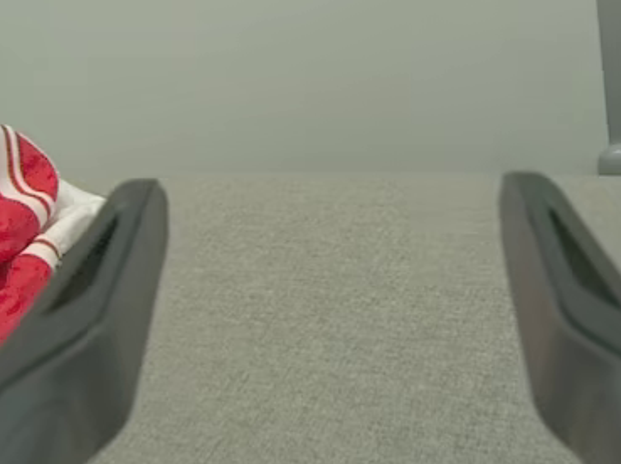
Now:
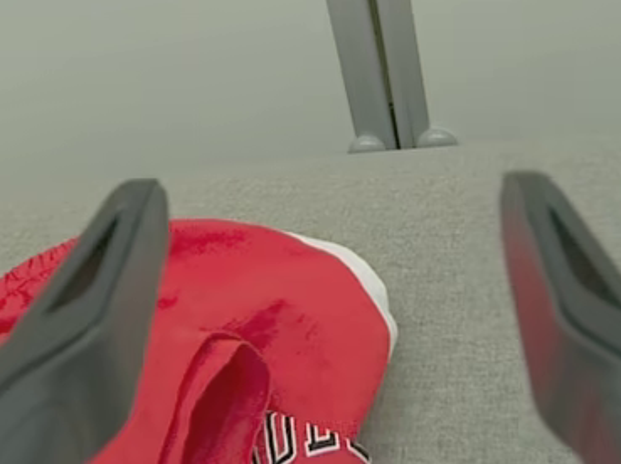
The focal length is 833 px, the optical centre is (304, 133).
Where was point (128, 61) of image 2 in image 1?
[362, 42]
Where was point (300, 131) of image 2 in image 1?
[546, 133]
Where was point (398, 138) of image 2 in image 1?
out of view
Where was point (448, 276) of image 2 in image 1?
out of view
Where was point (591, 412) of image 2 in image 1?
on the gripper
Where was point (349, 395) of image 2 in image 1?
out of view
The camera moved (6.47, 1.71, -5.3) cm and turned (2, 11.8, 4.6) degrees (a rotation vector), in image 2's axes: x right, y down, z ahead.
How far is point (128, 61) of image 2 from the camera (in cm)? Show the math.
In image 1: (362, 42)
Lens distortion: small
Corrected for the turn = (362, 42) rotated by (-2, -11.8, -4.6) degrees = (184, 73)
Parallax in x = 184 - 128 = 56 px
Pixels from centre = 184 - 304 = -120 px
Depth = (focal length * move right - pixels from centre * move ahead) / parallax = (833 * 6.47 - (-120) * (-5.3)) / 56 = (5389.51 - 636) / 56 = 4753.51 / 56 = 84.9 cm
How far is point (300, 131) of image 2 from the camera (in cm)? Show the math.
In image 1: (546, 133)
Lens distortion: small
Corrected for the turn = (546, 133) rotated by (-2, -11.8, -4.6) degrees = (369, 150)
Parallax in x = 369 - 300 = 69 px
Pixels from centre = 369 - 304 = 65 px
Depth = (focal length * move right - pixels from centre * move ahead) / parallax = (833 * 6.47 - 65 * (-5.3)) / 69 = (5389.51 - (-344.5)) / 69 = 5734.01 / 69 = 83.1 cm
